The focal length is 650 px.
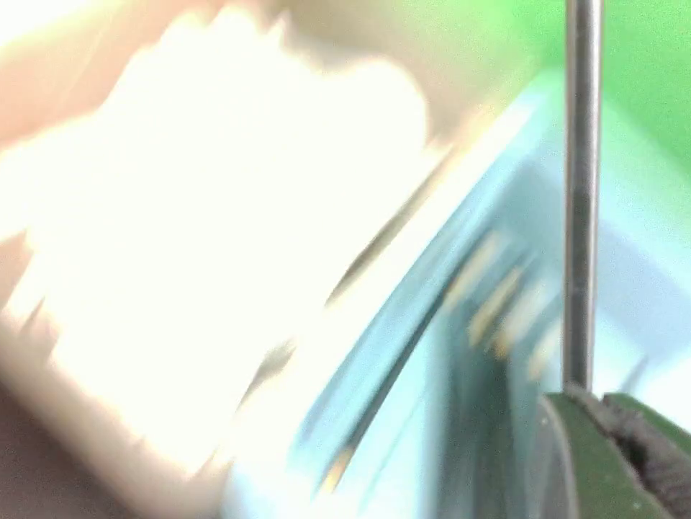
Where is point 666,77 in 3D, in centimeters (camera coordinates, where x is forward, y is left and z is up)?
(37.5, -18.3, 10.4)

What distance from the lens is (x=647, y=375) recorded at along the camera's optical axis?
451 millimetres

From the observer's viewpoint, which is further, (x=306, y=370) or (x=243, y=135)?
(x=243, y=135)

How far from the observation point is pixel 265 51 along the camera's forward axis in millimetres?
512

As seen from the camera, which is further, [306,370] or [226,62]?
[226,62]

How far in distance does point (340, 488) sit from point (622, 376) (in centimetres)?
21.8

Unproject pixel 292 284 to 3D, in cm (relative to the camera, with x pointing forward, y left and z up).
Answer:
(42.4, 3.4, -1.6)

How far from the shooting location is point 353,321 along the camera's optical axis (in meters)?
0.352

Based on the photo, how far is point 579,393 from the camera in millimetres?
107

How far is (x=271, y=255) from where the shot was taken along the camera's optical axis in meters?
0.433

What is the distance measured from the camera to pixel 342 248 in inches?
17.59

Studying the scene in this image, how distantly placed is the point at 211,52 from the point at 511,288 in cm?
28.7

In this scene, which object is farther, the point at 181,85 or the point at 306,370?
the point at 181,85

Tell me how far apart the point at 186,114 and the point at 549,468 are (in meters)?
0.428

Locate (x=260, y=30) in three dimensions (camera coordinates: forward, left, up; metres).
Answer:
(0.516, 0.067, 0.179)

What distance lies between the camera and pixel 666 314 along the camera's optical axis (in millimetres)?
433

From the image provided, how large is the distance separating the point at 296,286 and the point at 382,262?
0.069 meters

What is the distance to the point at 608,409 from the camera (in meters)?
0.101

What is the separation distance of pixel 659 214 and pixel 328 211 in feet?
0.702

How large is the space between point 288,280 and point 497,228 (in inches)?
6.29

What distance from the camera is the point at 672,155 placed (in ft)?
1.295
